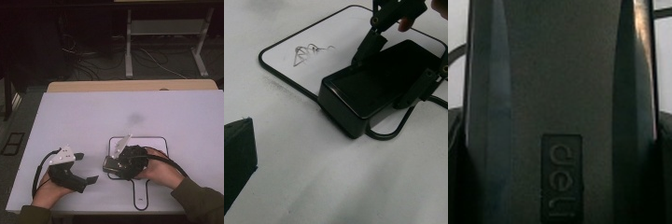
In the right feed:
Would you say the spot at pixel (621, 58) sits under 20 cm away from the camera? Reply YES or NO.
YES

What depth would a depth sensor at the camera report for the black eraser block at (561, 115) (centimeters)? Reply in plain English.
The black eraser block at (561, 115) sits 7.9 cm from the camera.

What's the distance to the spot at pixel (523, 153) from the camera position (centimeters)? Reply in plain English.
From the look of it, the spot at pixel (523, 153) is 7.7 cm from the camera.

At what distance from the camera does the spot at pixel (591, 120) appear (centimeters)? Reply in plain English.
The estimated depth of the spot at pixel (591, 120) from the camera is 8.0 cm.

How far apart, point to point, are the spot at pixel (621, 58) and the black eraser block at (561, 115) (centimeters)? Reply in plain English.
The black eraser block at (561, 115) lies at a distance from the spot at pixel (621, 58) of about 1.9 cm.

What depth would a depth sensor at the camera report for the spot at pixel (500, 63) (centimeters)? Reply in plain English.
The distance between the lens and the spot at pixel (500, 63) is 8.0 cm.

